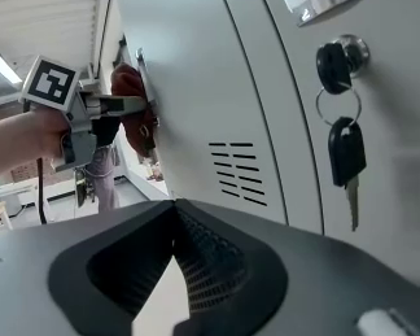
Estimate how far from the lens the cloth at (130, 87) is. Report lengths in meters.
About 0.285 meters from the camera.
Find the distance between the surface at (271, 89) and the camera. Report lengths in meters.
Its depth is about 0.125 meters.
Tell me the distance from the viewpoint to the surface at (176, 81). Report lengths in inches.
8.5 inches or so.
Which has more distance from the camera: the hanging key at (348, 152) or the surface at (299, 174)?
The surface at (299, 174) lies farther out.
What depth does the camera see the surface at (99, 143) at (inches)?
Maybe 12.0 inches.
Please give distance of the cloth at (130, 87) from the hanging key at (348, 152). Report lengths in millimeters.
Around 308 millimeters.
